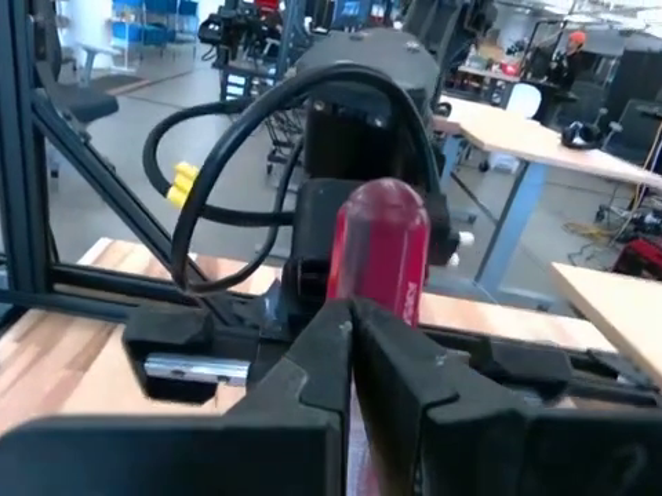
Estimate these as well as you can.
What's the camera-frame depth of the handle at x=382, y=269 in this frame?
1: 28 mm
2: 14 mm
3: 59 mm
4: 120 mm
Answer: 4
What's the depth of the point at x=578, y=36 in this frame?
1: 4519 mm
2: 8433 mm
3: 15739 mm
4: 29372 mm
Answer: 1
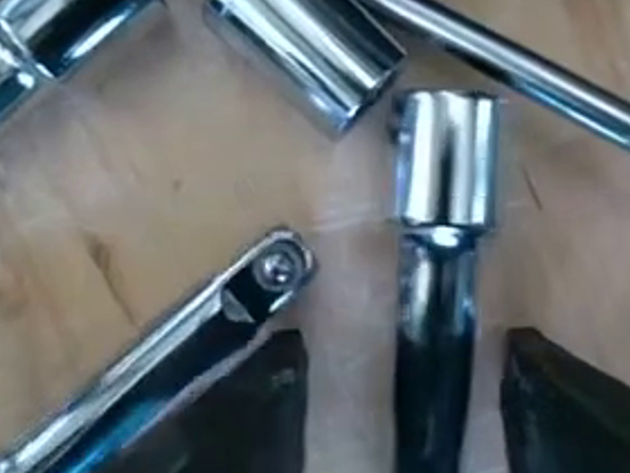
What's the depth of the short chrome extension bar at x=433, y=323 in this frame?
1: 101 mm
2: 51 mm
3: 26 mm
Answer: 1
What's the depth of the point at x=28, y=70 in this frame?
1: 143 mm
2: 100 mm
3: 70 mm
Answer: 2
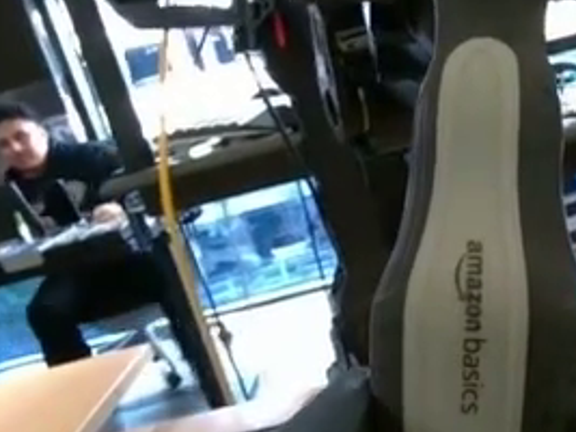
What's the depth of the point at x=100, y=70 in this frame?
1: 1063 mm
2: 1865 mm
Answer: 1
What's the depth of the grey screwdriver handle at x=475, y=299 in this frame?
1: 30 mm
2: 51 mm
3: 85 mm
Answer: 3
